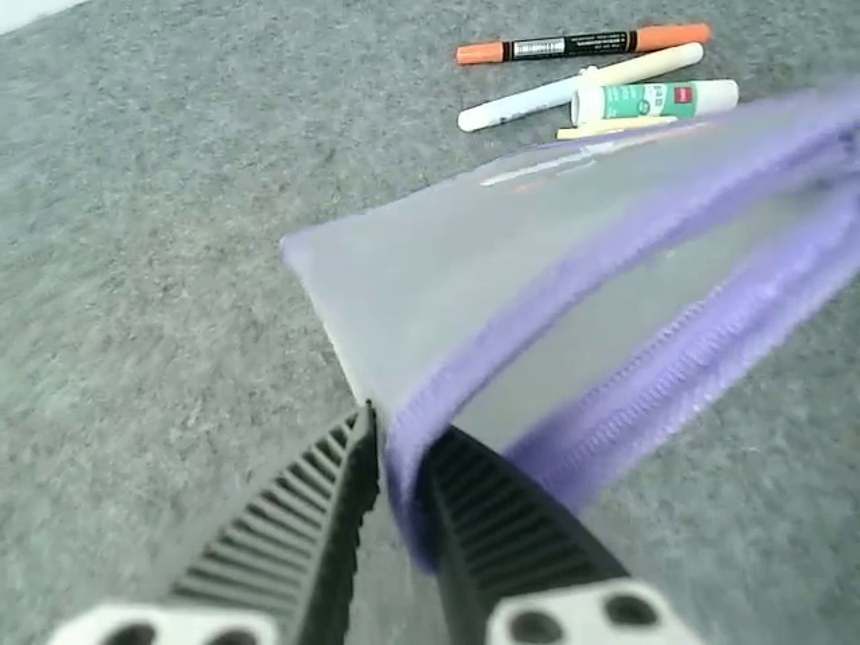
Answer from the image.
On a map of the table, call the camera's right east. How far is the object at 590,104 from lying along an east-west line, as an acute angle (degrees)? 1°.
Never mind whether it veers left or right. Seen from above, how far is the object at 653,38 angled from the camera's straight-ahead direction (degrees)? 89°.
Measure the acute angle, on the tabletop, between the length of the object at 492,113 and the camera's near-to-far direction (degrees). 76°.
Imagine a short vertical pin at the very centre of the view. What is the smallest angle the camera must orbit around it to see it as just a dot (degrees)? 23°.
